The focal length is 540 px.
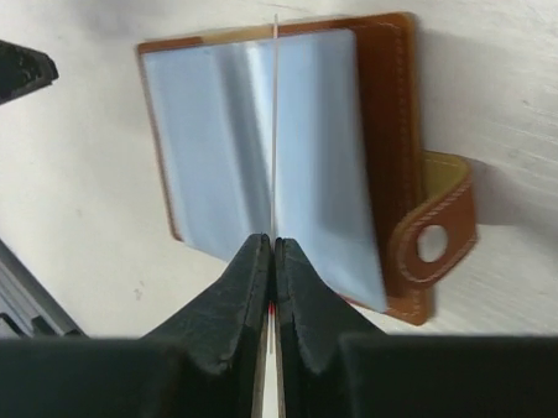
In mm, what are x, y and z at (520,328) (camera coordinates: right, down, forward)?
(73, 36, 164)

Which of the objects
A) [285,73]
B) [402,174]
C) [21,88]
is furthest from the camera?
[21,88]

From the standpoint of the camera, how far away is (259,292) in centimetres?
10.2

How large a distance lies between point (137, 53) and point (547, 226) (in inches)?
8.30

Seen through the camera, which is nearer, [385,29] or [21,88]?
[385,29]

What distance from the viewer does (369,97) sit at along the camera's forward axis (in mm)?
170

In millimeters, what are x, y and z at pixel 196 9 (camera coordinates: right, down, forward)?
(-36, -86, 226)

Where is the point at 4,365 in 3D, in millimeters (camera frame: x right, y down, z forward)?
(-17, 9, 33)

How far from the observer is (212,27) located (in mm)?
223

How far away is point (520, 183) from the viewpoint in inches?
5.86

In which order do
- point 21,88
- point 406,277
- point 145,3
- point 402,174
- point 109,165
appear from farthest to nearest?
point 109,165
point 145,3
point 21,88
point 402,174
point 406,277

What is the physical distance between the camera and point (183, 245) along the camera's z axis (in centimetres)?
30.1

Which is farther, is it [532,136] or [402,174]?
[402,174]

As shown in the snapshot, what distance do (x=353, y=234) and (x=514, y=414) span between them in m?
0.155

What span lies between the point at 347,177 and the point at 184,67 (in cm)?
9.4

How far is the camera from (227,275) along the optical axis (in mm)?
111

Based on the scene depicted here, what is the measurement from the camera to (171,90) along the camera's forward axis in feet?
0.789

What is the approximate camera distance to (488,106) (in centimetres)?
14.8

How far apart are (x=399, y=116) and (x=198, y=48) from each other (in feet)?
0.332

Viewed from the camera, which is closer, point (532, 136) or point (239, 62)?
point (532, 136)

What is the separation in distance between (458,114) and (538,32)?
0.104ft

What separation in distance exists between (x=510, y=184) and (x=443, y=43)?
0.044 m

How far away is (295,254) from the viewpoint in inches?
4.94
